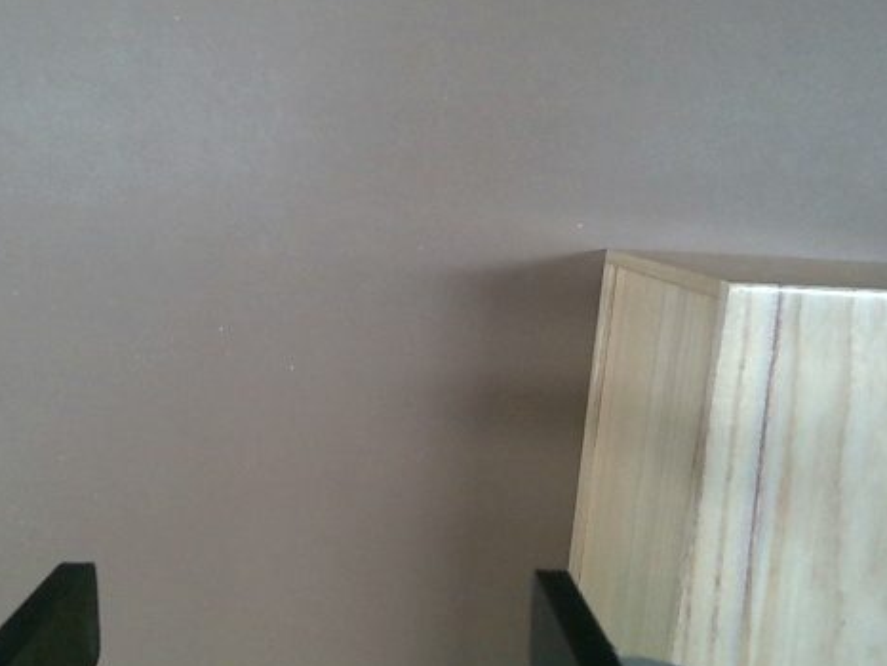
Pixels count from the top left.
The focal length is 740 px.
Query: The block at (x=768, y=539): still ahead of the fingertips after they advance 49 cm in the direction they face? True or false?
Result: false
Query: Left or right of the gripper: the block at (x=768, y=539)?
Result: right
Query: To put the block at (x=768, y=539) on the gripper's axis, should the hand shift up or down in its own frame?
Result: down
